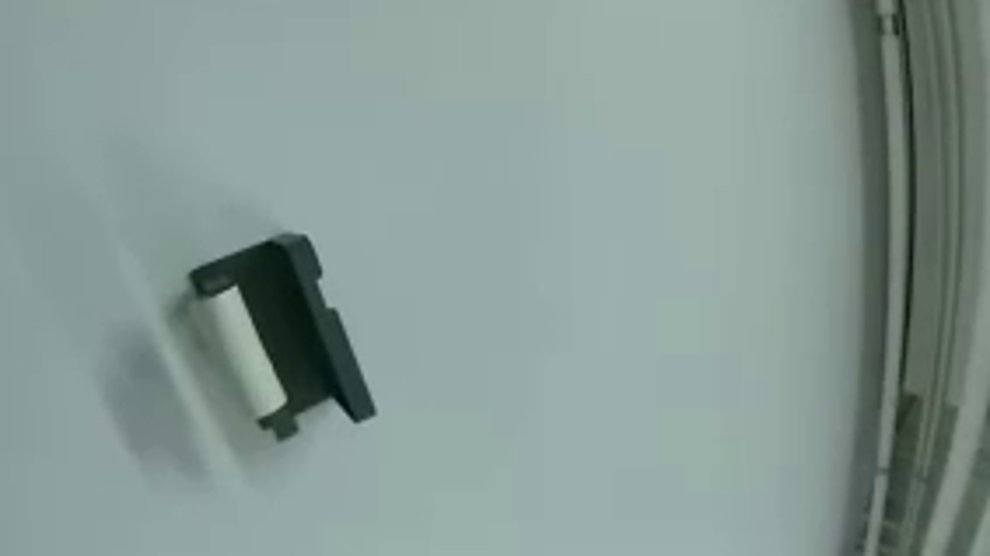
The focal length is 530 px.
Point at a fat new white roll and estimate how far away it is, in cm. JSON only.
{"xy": [246, 354], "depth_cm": 37.7}
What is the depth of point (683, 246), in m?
0.729
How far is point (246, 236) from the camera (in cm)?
43.5
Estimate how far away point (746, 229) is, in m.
0.809
